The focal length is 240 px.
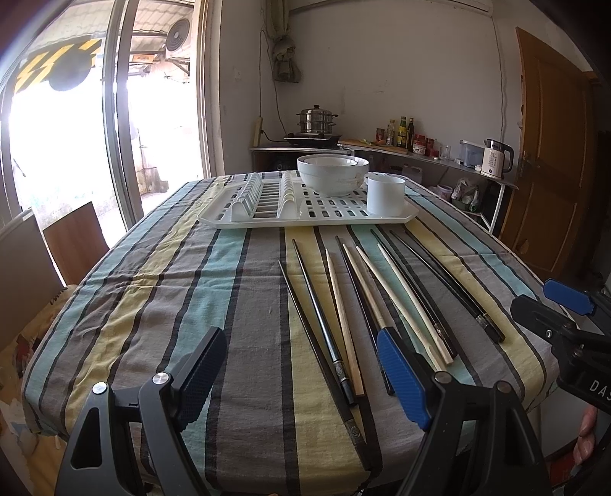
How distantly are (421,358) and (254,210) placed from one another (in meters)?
0.383

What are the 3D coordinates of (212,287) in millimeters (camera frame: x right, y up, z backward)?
(-98, -22, -243)

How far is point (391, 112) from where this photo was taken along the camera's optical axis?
1.408 metres

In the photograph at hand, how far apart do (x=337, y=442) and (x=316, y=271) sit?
187mm

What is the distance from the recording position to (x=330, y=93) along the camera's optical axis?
4.943ft

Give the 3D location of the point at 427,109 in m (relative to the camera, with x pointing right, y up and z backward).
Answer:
(0.926, 1.175, -1.267)

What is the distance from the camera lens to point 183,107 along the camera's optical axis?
1.347m

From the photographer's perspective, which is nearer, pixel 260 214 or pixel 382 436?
pixel 382 436

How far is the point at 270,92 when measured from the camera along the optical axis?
1.454m

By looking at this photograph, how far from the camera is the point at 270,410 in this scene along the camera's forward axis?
136 mm

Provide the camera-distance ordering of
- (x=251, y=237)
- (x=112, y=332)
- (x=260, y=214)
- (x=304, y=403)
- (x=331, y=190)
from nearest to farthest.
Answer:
(x=304, y=403)
(x=112, y=332)
(x=251, y=237)
(x=260, y=214)
(x=331, y=190)

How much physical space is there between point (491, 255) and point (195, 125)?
167.3 centimetres

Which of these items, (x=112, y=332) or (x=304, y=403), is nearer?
(x=304, y=403)

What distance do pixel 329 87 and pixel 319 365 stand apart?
2027 mm

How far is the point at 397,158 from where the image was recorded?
1.511 metres

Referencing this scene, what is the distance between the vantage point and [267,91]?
1421 millimetres

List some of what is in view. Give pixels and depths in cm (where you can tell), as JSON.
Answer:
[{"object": "rack stand stacked white bowls", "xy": [332, 174], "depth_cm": 41.9}, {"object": "white drying rack", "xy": [306, 214]}, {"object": "white cup", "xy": [386, 195], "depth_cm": 35.9}]

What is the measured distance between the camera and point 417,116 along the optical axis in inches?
52.63
